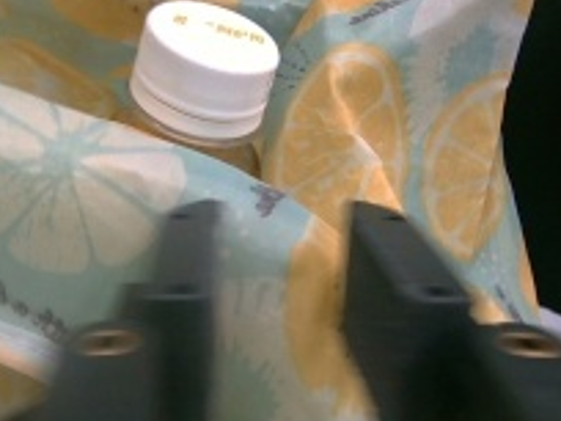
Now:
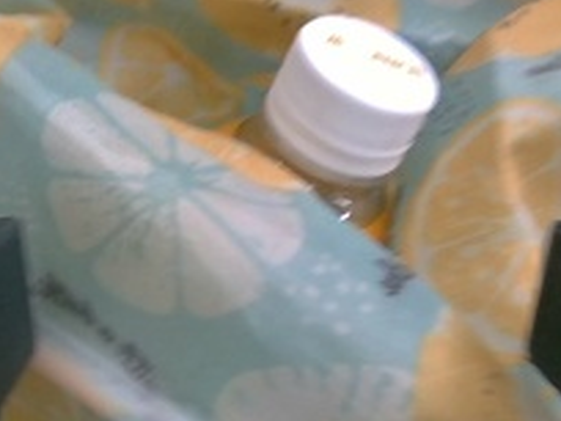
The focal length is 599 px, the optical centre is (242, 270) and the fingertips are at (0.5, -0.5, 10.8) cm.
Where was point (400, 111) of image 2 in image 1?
[248, 72]
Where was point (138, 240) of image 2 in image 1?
[47, 215]
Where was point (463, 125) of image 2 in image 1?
[302, 77]
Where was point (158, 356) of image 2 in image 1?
[70, 313]
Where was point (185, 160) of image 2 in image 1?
[71, 132]
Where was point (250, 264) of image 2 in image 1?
[143, 215]
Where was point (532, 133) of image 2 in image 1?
[356, 73]
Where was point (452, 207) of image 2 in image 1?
[304, 148]
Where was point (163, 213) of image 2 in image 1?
[63, 188]
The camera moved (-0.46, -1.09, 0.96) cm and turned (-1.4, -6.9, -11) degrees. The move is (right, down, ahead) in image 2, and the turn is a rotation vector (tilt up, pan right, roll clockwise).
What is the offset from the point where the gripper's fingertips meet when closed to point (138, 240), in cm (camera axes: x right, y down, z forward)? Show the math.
Same point in image 1: (47, 215)
Lens distortion: small
Without the rotation = (47, 215) rotated by (1.4, 6.9, 11) degrees = (138, 174)
Parallax in y = 174 - 240 = -66 px
Pixels from centre = 174 - 270 = -96 px
Depth = (focal length × move down - pixels from centre × move ahead) / parallax = (599 × (-1.09) - (-96) × 0.96) / (-66) = (-652.91 - (-92.16)) / (-66) = -560.75 / (-66) = 8.5 cm
Right of the camera = (x - centre x) × depth / focal length = (138 - 242) × 8.5 / 599 = -1.5 cm
Down from the camera = (y - centre y) × depth / focal length = (240 - 270) × 8.5 / 599 = -0.4 cm
Offset = (right, down, depth) - fingertips = (-1.5, -0.4, 8.5) - (0.5, -0.5, 10.8) = (-2.0, 0.1, -2.3) cm
Between the fingers? yes
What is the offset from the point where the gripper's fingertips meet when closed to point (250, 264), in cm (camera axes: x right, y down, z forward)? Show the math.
Same point in image 1: (143, 215)
Lens distortion: small
Without the rotation = (143, 215) rotated by (1.4, 6.9, 11) degrees = (229, 190)
Parallax in y = 190 - 264 = -74 px
Pixels from centre = 190 - 270 = -80 px
Depth = (focal length × move down - pixels from centre × move ahead) / parallax = (599 × (-1.09) - (-80) × 0.96) / (-74) = (-652.91 - (-76.8)) / (-74) = -576.11 / (-74) = 7.8 cm
Right of the camera = (x - centre x) × depth / focal length = (250 - 242) × 7.8 / 599 = 0.1 cm
Down from the camera = (y - centre y) × depth / focal length = (264 - 270) × 7.8 / 599 = -0.1 cm
Offset = (right, down, depth) - fingertips = (0.1, -0.1, 7.8) - (0.5, -0.5, 10.8) = (-0.4, 0.4, -3.0) cm
Between the fingers? maybe
